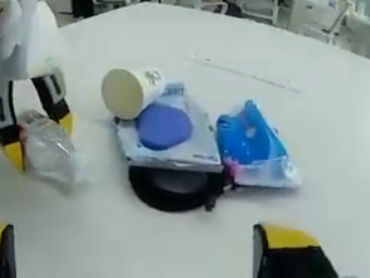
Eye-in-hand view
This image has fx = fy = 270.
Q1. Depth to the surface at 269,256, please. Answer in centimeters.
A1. approximately 9.6 centimeters

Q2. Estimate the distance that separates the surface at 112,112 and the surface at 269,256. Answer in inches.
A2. approximately 12.4 inches

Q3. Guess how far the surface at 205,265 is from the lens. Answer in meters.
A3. approximately 0.231 meters

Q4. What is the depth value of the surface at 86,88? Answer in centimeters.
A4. approximately 45.2 centimeters

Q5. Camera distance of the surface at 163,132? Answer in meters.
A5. approximately 0.336 meters

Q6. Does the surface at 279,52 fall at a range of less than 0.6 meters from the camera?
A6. no

